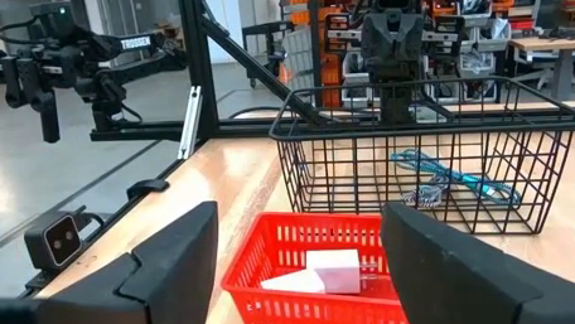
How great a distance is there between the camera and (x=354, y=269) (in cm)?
34.5

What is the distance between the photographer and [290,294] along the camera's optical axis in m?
0.280

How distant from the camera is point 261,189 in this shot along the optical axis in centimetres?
57.6

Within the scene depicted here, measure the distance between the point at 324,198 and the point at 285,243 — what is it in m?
0.162

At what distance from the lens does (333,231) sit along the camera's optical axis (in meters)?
0.375

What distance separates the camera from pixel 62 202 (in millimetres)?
2329

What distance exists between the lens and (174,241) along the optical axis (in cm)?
7.9

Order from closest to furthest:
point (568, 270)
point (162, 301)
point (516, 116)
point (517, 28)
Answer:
point (162, 301), point (568, 270), point (516, 116), point (517, 28)

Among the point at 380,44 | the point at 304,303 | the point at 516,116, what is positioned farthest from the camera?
the point at 516,116

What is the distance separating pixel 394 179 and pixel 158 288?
1.768ft

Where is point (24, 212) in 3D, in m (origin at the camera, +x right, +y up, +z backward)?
(-1.513, -0.291, -2.255)

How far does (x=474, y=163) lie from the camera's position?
1.975 ft

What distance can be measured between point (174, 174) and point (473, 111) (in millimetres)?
548

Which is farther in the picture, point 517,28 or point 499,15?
point 517,28

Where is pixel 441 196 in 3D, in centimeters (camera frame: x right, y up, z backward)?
(18.5, -4.1, -50.7)

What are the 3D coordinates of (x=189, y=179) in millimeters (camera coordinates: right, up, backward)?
(-153, -27, -632)

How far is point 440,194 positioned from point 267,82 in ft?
1.257

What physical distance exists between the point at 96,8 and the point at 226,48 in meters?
4.626

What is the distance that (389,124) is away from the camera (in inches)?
28.22

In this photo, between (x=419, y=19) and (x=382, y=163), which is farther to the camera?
(x=382, y=163)

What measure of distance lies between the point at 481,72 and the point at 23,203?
2681mm

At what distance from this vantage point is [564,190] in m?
0.502

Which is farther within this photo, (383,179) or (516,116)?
(516,116)
